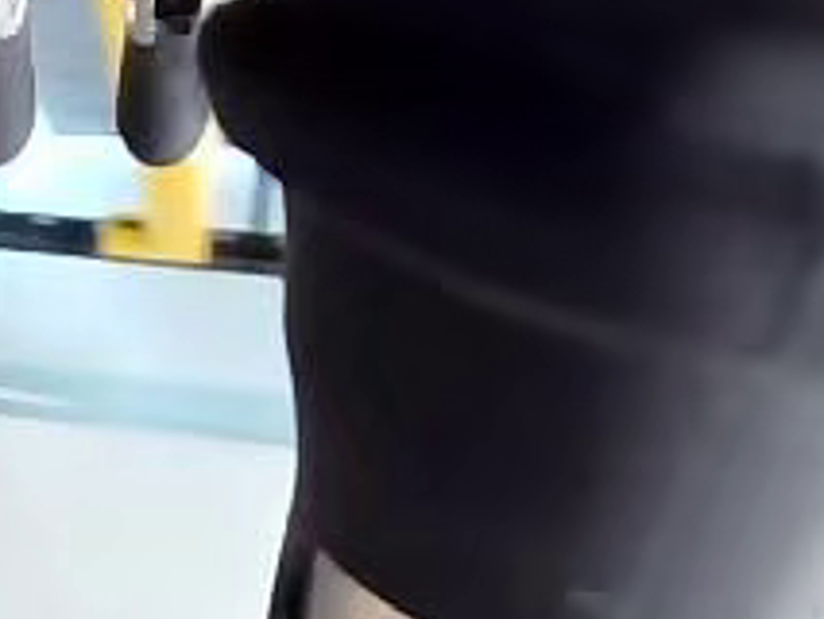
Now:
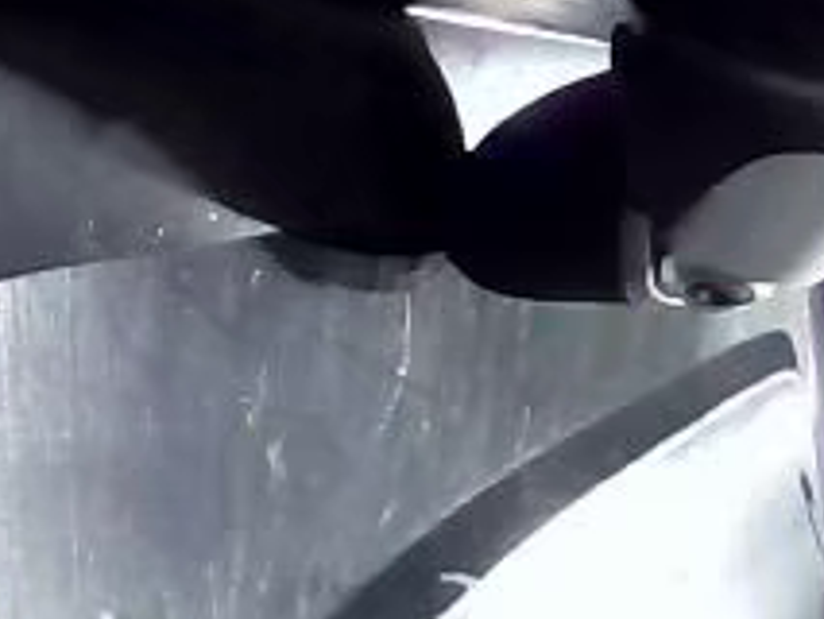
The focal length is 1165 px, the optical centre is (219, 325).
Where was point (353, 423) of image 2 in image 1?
hidden
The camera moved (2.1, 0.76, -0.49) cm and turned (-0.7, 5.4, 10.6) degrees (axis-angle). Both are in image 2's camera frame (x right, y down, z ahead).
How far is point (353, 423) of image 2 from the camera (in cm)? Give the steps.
Same point in image 1: hidden, so can't triangulate
Depth by eye: about 11.4 cm
